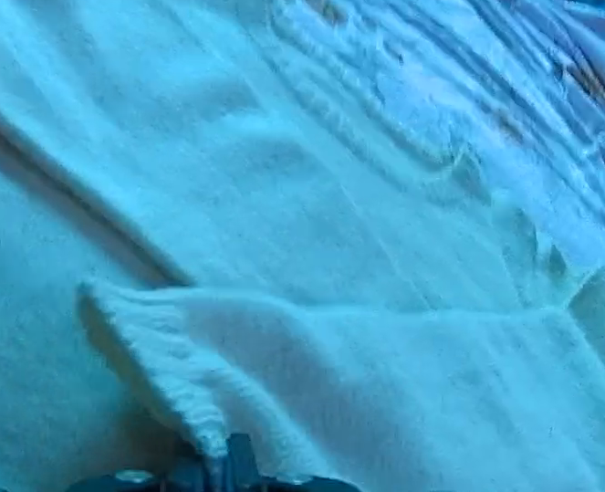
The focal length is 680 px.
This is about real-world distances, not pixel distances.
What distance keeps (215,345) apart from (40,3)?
15.3cm

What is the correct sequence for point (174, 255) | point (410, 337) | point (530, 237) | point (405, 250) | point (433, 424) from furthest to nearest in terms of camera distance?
point (530, 237) > point (405, 250) > point (410, 337) > point (433, 424) > point (174, 255)

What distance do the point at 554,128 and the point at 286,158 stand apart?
1.657 feet

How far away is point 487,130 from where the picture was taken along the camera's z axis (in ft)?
1.69

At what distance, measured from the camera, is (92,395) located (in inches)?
6.24

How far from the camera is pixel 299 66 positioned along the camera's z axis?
34.8cm

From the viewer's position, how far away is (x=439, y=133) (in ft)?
1.45

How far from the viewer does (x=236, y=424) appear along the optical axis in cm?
16.2

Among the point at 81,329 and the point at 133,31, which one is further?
the point at 133,31

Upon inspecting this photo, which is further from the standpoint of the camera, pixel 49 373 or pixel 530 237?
pixel 530 237

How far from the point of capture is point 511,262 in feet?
1.28

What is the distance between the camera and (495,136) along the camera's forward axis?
0.52m

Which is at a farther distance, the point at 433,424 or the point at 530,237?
the point at 530,237

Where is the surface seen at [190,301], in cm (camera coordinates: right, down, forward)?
(-2.9, 1.5, 17.7)

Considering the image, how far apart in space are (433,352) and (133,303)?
0.14 m

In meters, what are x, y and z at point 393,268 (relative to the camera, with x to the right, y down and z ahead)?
(0.039, 0.009, 0.286)

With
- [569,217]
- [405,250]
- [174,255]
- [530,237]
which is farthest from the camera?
[569,217]

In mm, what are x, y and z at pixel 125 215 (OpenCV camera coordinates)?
(-53, -9, 198)

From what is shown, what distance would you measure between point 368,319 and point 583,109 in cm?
74.2

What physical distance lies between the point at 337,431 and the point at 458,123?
1.099 feet

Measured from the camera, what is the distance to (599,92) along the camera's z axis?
0.89 m

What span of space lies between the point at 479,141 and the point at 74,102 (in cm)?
34.2

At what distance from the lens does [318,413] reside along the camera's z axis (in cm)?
19.4
